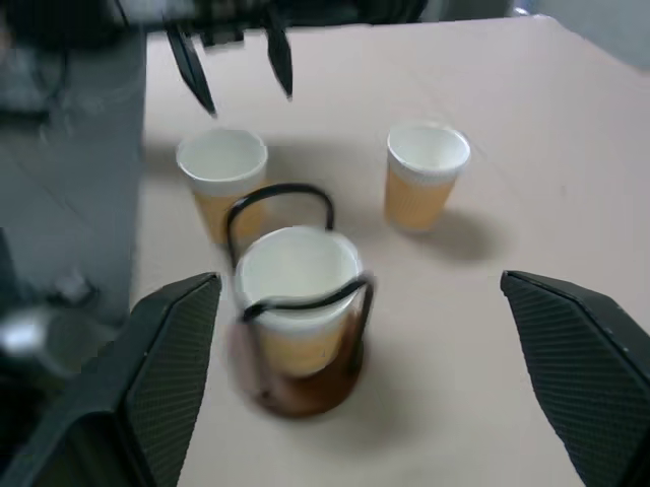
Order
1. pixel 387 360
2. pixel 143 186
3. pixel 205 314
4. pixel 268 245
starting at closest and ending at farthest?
pixel 205 314 < pixel 268 245 < pixel 387 360 < pixel 143 186

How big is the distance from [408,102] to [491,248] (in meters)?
0.273

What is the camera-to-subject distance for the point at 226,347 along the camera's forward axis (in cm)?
30.2

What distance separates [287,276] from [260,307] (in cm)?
3.0

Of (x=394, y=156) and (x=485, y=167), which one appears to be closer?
(x=394, y=156)

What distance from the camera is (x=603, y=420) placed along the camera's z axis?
0.219 feet

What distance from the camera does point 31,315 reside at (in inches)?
16.20

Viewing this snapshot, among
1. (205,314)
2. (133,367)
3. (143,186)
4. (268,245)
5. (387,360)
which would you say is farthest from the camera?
(143,186)

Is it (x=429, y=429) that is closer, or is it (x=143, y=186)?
(x=429, y=429)

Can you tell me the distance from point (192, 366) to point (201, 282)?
19 mm

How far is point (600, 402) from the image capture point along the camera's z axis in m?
0.067

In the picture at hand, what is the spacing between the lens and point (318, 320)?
0.686ft

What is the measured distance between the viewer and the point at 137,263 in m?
0.360

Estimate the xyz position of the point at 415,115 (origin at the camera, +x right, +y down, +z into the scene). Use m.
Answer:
(0.129, -0.173, 0.537)

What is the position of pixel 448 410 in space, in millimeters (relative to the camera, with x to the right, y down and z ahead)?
(88, 115, 275)

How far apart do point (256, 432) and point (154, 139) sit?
0.368 m

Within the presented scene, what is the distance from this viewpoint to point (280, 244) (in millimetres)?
236

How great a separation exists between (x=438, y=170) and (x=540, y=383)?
0.873ft

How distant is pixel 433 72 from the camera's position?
0.627m

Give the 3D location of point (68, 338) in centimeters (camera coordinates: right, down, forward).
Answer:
(-26.2, 9.9, 41.2)

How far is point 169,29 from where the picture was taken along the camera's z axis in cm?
31.0

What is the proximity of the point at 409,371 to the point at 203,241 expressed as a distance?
217 mm

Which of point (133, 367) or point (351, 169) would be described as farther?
point (351, 169)
